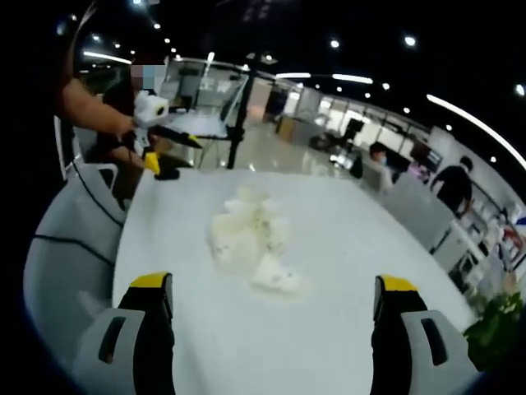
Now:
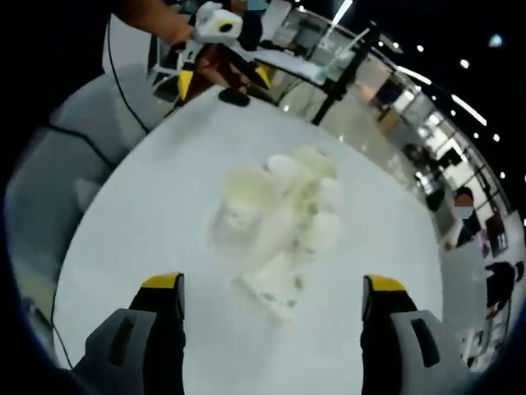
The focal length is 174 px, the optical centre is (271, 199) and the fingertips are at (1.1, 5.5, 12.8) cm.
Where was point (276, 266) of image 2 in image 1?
[266, 262]
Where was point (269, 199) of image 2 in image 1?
[238, 230]
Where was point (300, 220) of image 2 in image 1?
[262, 233]
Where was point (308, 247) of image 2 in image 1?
[277, 243]
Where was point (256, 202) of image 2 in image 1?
[232, 235]
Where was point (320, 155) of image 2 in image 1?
[251, 189]
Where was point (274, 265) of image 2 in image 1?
[264, 262]
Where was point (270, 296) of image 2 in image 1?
[275, 276]
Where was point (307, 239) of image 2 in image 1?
[273, 239]
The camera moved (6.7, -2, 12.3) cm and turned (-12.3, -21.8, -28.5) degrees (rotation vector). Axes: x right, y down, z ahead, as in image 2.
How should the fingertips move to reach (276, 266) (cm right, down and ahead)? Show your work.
In image 1: (266, 262)
Lens distortion: too large to triangulate
Estimated depth ≈ 21.4 cm
Right of the camera ≈ 0.6 cm
Down from the camera ≈ 8.7 cm
From the fingertips = (right, down, depth) - fingertips = (0.6, 8.7, 21.4) - (1.1, 5.5, 12.8) = (-0.5, 3.2, 8.6) cm
Between the fingers? no
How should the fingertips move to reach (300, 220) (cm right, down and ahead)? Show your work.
In image 1: (262, 233)
Lens distortion: small
Without the rotation = (262, 233) rotated by (12.3, 21.8, 28.5) degrees = (321, 205)
Shift in x = 321 - 300 = 21 px
Pixels from centre = 321 - 271 = 50 px
Depth = (focal length × move right - pixels from centre × move ahead) / shift = (174 × 6.7 - 50 × 12.3) / 21 = (1165.8 - 615) / 21 = 550.8 / 21 = 26.2 cm
Right of the camera = (x - centre x) × depth / focal length = (300 - 271) × 26.2 / 174 = 4.4 cm
Down from the camera = (y - centre y) × depth / focal length = (220 - 199) × 26.2 / 174 = 3.2 cm
From the fingertips = (right, down, depth) - fingertips = (4.4, 3.2, 26.2) - (1.1, 5.5, 12.8) = (3.3, -2.3, 13.4) cm
Between the fingers? no
